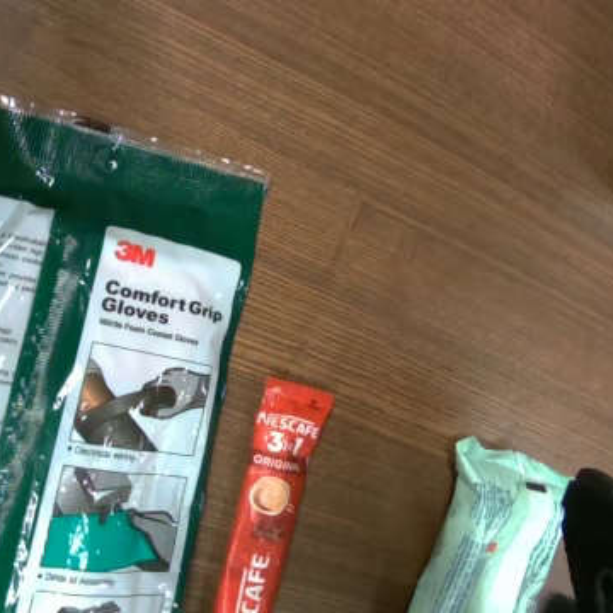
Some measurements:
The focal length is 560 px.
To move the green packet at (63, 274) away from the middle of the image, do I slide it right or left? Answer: left
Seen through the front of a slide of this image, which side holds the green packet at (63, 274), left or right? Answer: left
